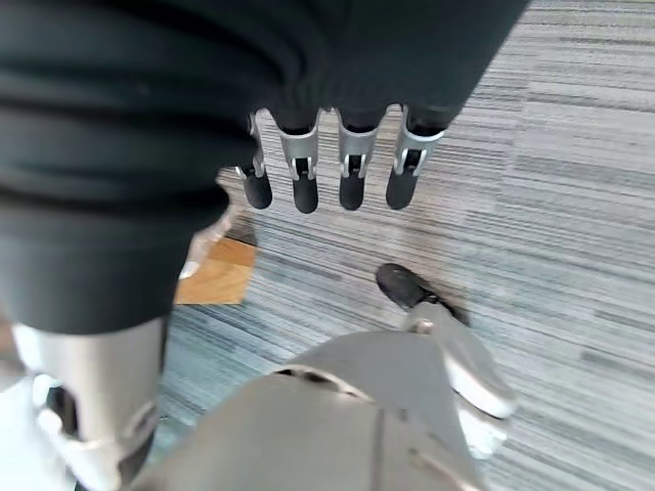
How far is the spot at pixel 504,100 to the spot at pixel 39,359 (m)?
Close to 0.655m.
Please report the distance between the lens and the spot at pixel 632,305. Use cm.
About 45.8cm from the camera.
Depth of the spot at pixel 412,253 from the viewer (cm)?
About 56.9cm from the camera.
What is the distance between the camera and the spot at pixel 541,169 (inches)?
I'd estimate 19.8in.
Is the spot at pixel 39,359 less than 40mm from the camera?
No.
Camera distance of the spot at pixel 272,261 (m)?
0.662m from the camera.
